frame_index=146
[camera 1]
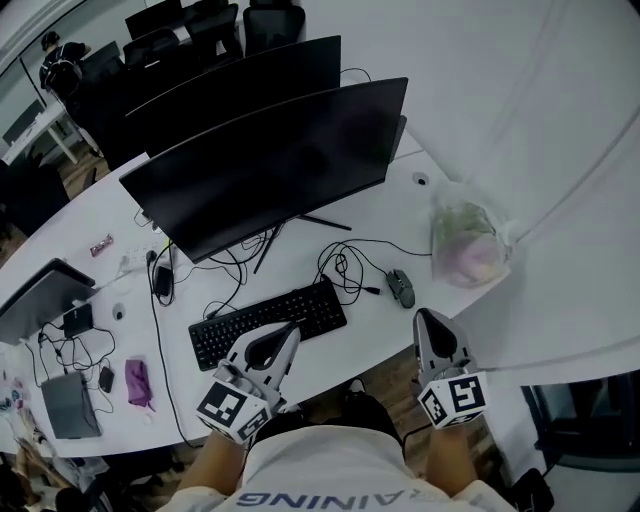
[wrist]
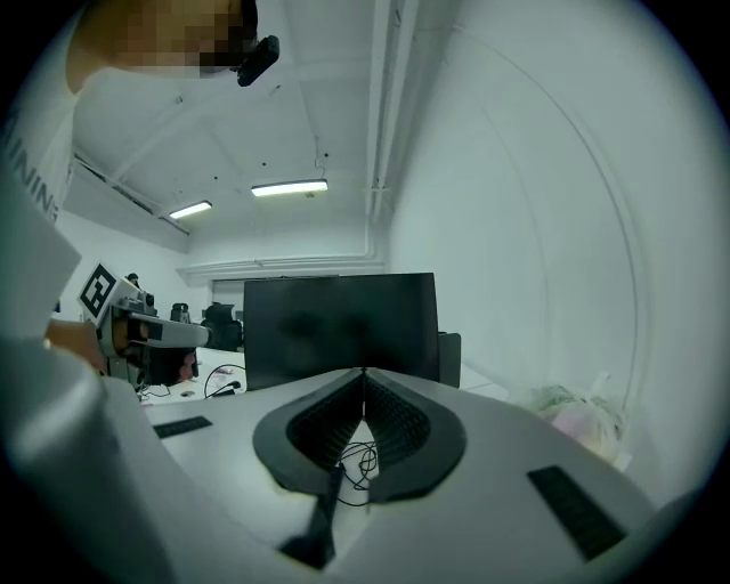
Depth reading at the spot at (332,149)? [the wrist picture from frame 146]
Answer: 2.14 metres
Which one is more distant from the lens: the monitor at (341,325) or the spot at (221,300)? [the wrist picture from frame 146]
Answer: the spot at (221,300)
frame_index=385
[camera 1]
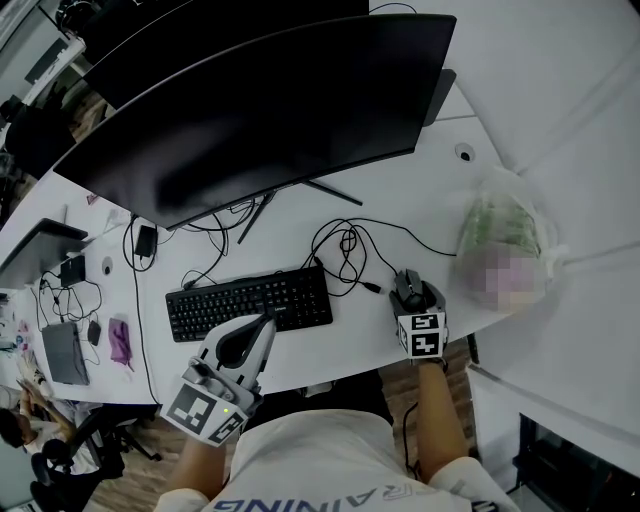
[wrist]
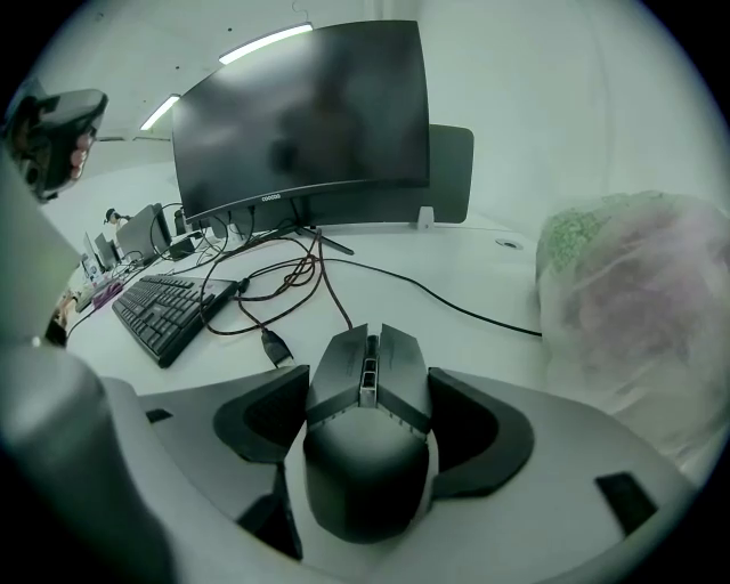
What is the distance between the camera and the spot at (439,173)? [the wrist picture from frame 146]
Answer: 1.11 metres
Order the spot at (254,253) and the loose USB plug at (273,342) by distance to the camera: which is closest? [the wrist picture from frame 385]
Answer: the loose USB plug at (273,342)
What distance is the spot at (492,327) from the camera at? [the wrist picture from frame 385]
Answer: 0.15 metres
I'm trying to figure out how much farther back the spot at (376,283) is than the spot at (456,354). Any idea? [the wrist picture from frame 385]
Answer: 0.09 metres
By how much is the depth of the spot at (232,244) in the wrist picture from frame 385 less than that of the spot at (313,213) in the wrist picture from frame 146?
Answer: 2.93 metres
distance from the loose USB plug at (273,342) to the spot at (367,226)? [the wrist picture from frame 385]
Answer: 0.41 metres
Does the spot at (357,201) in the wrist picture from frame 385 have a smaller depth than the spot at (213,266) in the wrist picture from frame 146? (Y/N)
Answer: Y
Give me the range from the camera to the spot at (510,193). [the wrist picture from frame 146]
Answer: 0.52 metres
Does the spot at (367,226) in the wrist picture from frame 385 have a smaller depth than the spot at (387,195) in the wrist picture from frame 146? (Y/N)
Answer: Y
